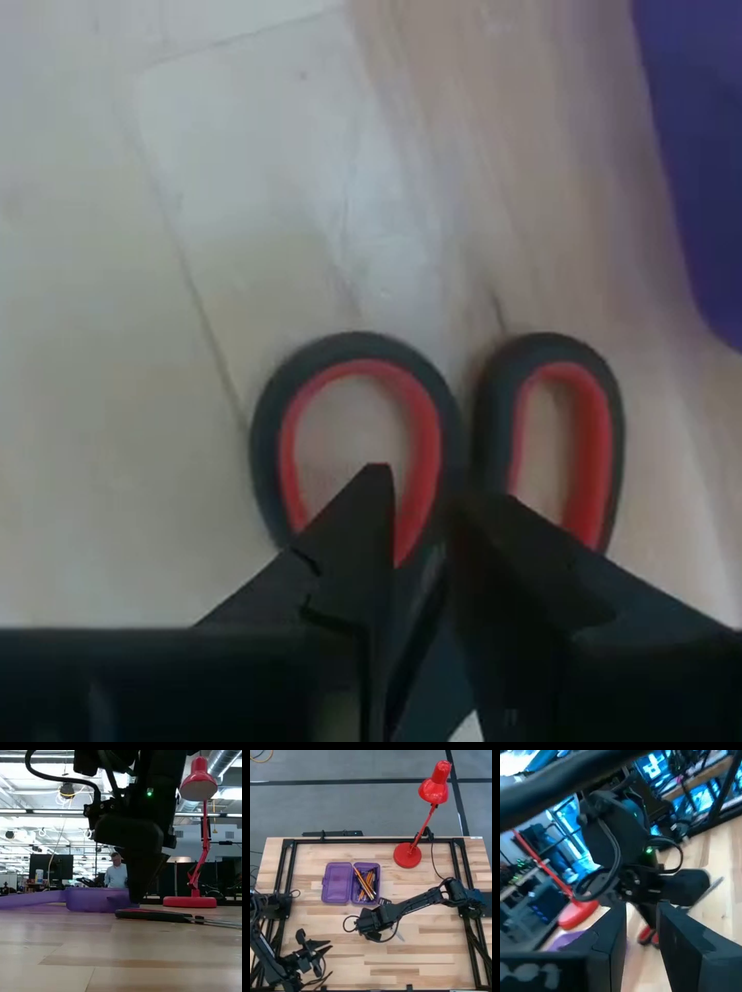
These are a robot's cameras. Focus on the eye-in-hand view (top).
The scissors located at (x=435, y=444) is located 0.7 inches from the end effector's fingertips.
